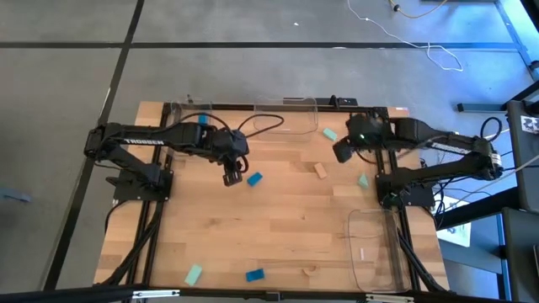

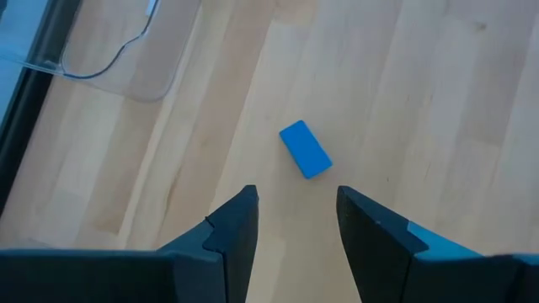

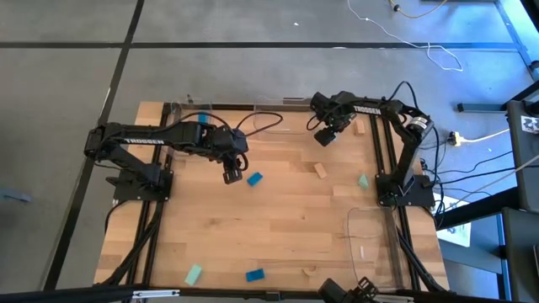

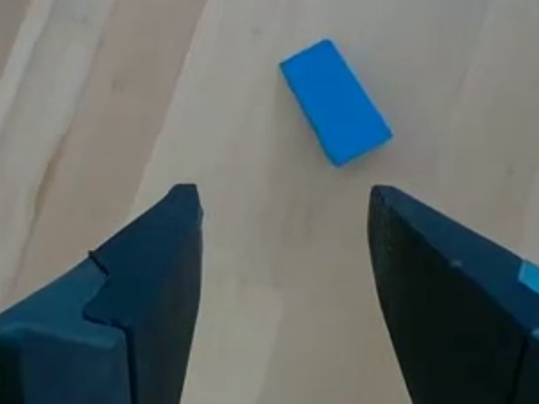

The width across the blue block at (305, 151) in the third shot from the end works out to 3 cm.
